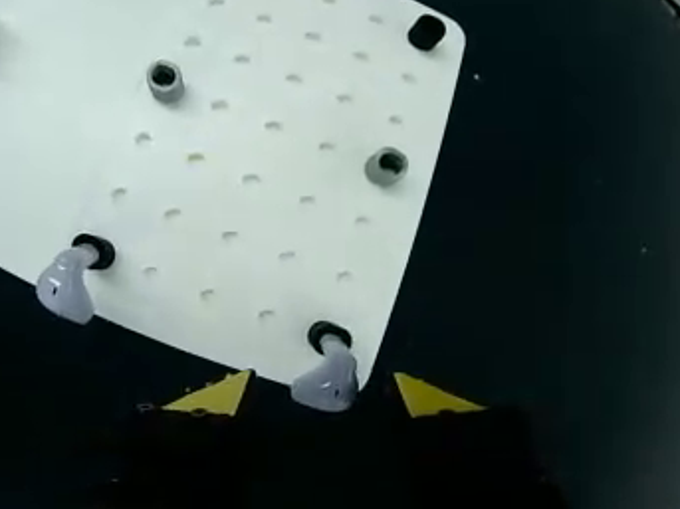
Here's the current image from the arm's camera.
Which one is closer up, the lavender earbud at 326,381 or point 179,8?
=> The lavender earbud at 326,381.
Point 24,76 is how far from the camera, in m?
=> 0.112 metres.
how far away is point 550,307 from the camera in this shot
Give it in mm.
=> 173 millimetres.
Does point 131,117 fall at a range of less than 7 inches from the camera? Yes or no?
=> Yes.
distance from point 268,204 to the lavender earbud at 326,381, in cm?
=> 6.1 centimetres.
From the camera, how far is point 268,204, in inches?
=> 5.3 inches.
